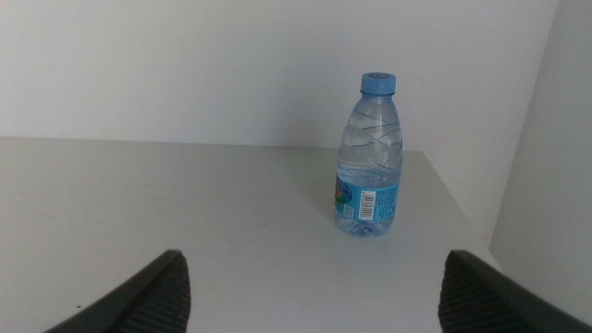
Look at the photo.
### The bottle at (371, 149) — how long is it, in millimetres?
about 168 mm

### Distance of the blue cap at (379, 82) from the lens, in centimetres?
about 38.3 cm

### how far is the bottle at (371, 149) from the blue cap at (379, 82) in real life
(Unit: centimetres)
about 6.4 cm

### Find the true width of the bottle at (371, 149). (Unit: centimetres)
about 6.2 cm

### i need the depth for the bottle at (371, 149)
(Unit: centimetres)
about 40.4 cm

